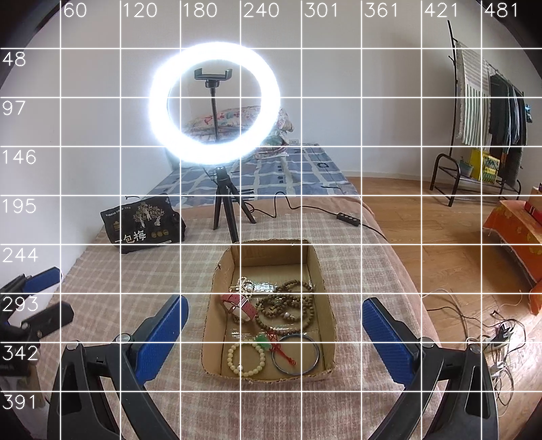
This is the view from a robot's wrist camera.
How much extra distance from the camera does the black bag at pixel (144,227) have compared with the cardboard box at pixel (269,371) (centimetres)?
24.2 centimetres
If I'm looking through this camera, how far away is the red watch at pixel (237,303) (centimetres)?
30.1 centimetres
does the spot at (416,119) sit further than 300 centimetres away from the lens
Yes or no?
no
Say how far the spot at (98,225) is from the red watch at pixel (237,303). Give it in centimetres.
72.7 centimetres
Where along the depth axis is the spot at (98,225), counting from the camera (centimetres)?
61.5 centimetres
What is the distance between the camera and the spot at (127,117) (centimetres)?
71.1 centimetres
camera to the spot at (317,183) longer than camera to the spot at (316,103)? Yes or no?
no
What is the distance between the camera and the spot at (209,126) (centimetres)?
105.7 centimetres
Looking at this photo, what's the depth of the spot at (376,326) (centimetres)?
8.6 centimetres
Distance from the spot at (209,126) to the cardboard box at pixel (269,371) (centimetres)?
121.0 centimetres
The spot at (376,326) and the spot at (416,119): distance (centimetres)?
210.4 centimetres
